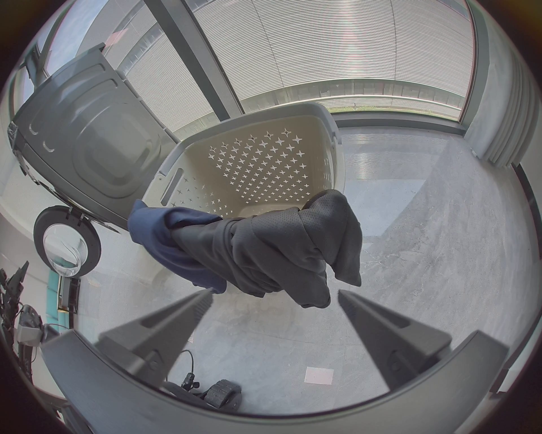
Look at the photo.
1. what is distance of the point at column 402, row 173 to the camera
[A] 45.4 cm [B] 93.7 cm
A
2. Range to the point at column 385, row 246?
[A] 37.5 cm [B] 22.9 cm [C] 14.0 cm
A
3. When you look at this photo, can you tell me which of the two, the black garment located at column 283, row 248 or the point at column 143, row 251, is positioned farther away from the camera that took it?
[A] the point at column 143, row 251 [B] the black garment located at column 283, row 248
A
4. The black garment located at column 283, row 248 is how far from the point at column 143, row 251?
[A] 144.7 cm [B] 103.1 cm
B
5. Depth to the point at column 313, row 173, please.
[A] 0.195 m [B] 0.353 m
B
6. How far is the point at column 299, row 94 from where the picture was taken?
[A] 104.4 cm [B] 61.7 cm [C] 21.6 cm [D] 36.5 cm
B
